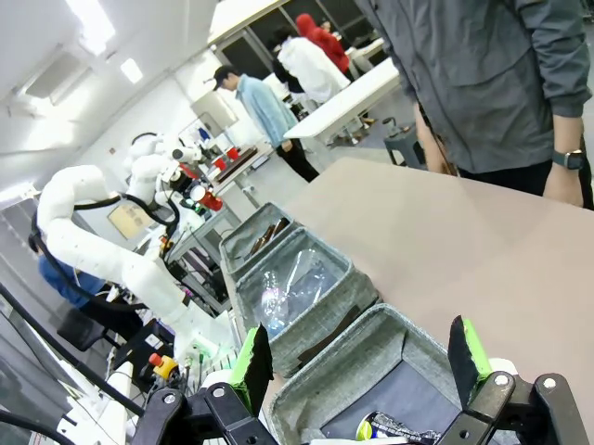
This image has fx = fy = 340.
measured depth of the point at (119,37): 282.6 centimetres
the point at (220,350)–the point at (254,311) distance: 35.4 centimetres
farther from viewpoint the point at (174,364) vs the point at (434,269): the point at (174,364)
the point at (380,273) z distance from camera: 60.1 centimetres
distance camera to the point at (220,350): 98.4 centimetres
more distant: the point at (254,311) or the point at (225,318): the point at (225,318)
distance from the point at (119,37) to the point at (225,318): 331.7 centimetres
